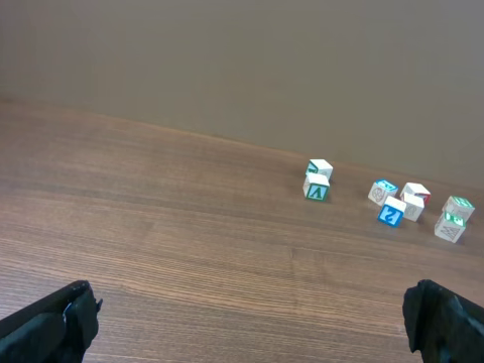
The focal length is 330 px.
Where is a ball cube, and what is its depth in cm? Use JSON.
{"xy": [317, 183], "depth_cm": 48.7}
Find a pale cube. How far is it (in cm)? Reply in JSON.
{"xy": [451, 223], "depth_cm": 47.0}
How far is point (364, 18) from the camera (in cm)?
52.0
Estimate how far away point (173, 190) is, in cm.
44.4
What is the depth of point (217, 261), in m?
0.345
